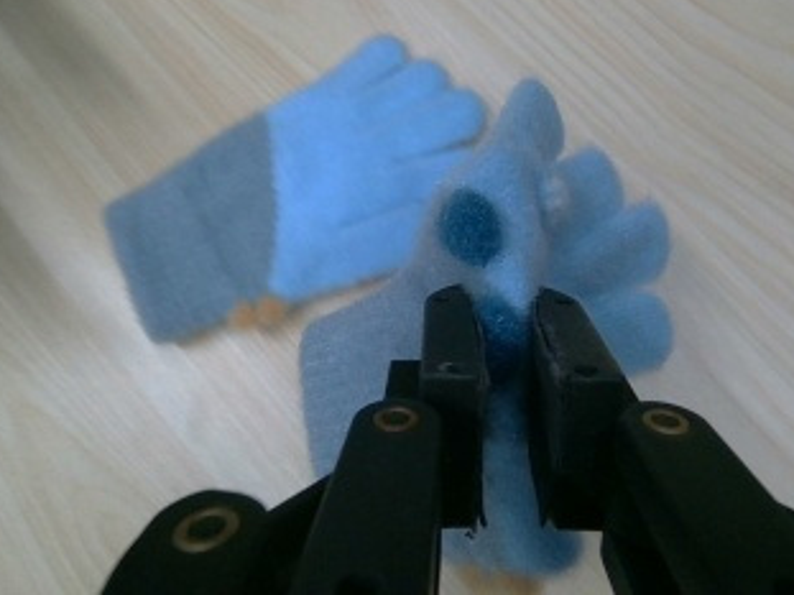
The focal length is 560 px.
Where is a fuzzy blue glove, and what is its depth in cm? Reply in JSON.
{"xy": [277, 218], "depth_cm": 18.9}
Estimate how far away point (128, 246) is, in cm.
18.5
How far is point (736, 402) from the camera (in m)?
0.18
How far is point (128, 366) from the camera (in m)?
0.19
